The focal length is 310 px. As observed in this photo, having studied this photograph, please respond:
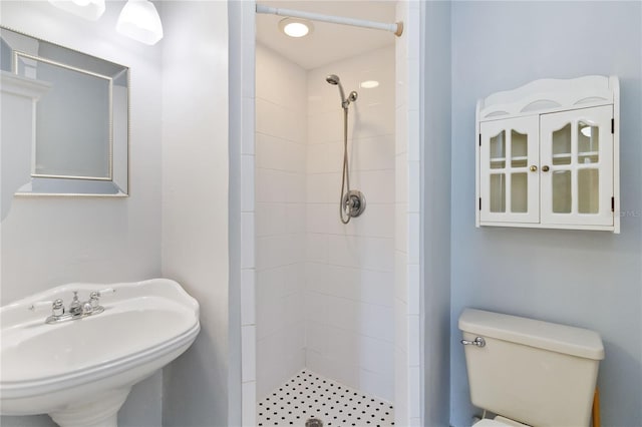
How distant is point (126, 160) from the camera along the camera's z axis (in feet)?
4.47

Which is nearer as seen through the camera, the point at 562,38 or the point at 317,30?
the point at 562,38

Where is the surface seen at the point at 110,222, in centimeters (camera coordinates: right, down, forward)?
(-90, 4, 133)

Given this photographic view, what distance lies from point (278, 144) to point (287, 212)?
0.44 m

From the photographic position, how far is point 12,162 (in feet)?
3.56

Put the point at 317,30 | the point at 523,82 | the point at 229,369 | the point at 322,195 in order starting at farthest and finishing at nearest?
the point at 322,195 → the point at 317,30 → the point at 523,82 → the point at 229,369

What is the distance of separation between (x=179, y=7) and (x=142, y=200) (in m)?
0.88

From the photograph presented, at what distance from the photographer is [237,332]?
118cm

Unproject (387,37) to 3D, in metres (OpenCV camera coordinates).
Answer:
(0.38, -1.00, 1.77)

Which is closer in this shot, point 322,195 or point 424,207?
point 424,207

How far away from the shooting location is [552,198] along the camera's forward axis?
4.05 feet

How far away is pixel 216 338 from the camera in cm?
122

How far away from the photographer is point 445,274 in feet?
4.98

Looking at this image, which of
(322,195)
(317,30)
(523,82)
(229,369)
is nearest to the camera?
(229,369)

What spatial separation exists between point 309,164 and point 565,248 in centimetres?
150

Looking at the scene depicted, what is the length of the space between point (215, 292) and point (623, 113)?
172 centimetres

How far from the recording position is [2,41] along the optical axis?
1065 mm

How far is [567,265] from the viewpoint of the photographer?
1.32 metres

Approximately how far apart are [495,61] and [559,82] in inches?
12.3

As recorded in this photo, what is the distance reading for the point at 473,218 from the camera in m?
1.52

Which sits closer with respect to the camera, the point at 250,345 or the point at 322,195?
the point at 250,345

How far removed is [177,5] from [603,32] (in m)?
1.79

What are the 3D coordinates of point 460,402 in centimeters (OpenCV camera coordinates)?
(69, 94, 154)
